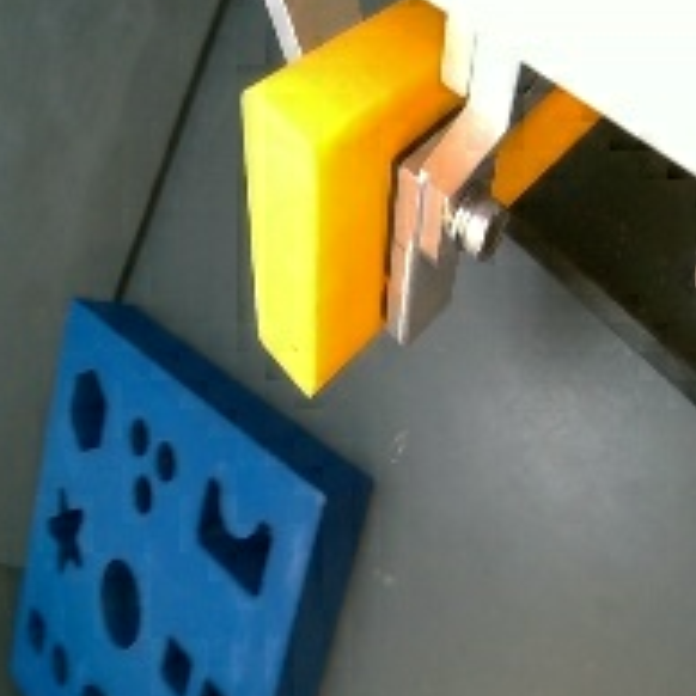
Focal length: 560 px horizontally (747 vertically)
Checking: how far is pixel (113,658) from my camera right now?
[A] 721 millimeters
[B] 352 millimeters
[B] 352 millimeters
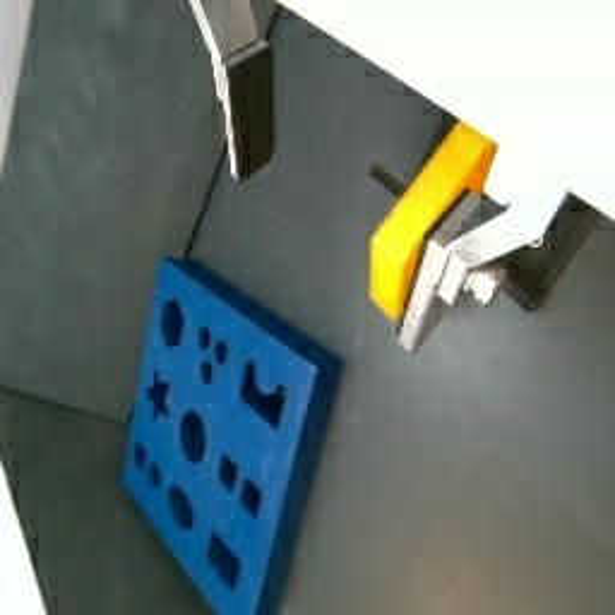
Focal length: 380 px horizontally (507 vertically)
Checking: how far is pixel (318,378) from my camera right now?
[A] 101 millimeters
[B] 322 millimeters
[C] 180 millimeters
[B] 322 millimeters
